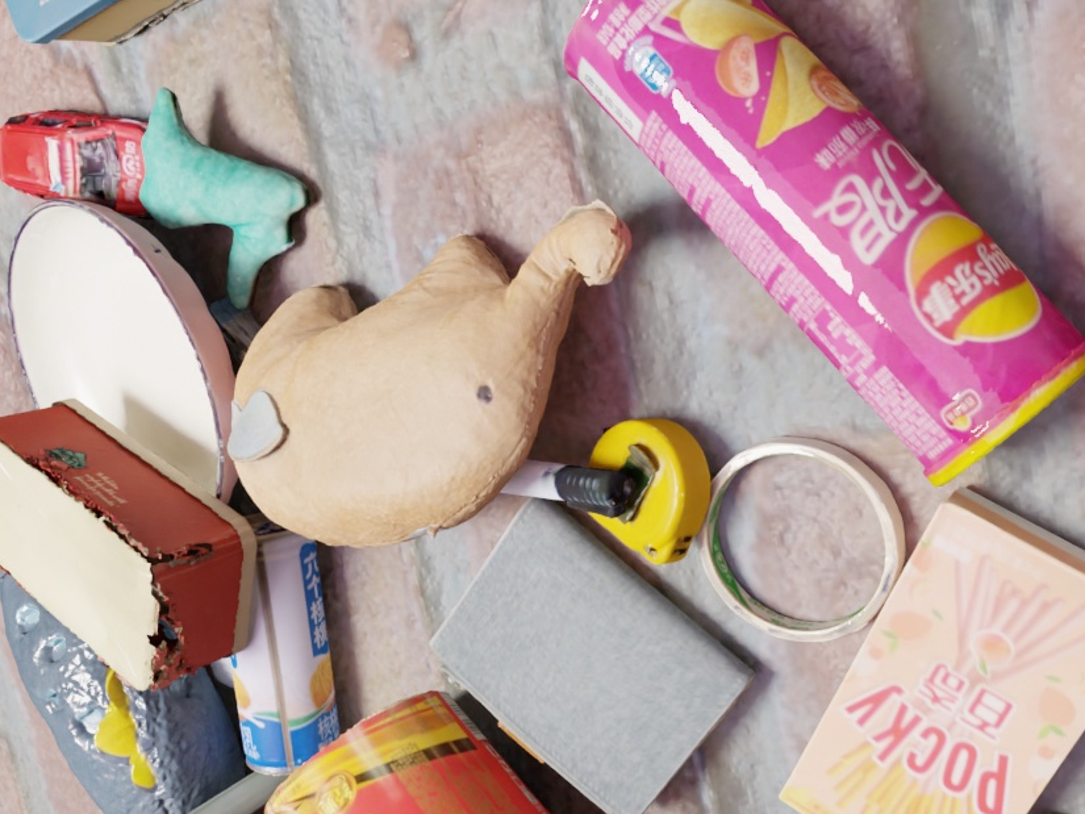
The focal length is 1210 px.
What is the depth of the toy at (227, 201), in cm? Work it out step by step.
Opposite edges: (142, 138), (293, 243)
Actual size ≈ 9.2 cm
Size in the image = √((293 − 142)² + (243 − 138)²) = 184 px
Distance from the camera = focal length × actual size / size in the image = 1210 × 9.2 / 184 = 60.5 cm
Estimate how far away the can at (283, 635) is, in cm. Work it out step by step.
Opposite edges: (260, 527), (289, 772)
Actual size ≈ 13.4 cm
Size in the image = √((289 − 260)² + (772 − 527)²) = 247 px
Distance from the camera = focal length × actual size / size in the image = 1210 × 13.4 / 247 = 65.6 cm
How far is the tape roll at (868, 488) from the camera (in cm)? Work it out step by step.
Opposite edges: (698, 540), (905, 539)
Actual size ≈ 8.6 cm
Size in the image = √((905 − 698)² + (540 − 539)²) = 207 px
Distance from the camera = focal length × actual size / size in the image = 1210 × 8.6 / 207 = 50.3 cm
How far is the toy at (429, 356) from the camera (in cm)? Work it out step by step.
Opposite edges: (233, 387), (630, 249)
Actual size ≈ 18.5 cm
Size in the image = √((630 − 233)² + (387 − 249)²) = 420 px
Distance from the camera = focal length × actual size / size in the image = 1210 × 18.5 / 420 = 53.3 cm
